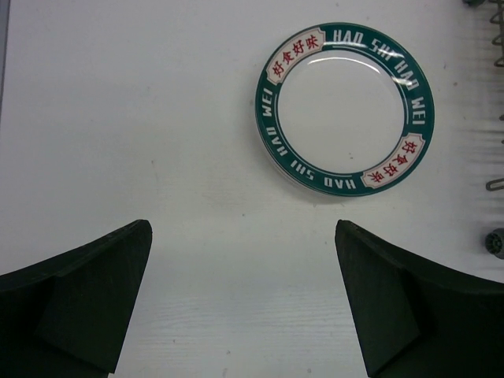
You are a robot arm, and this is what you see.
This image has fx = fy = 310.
From the camera's view, which way should the gripper move to reach the small wheel at [491, 239]: left or right?
(1) left
(2) right
2
Moving sideways, through which edge could the small wheel at [491, 239] leave the frame after the shorter trip: right or left?
(1) right
(2) left
1
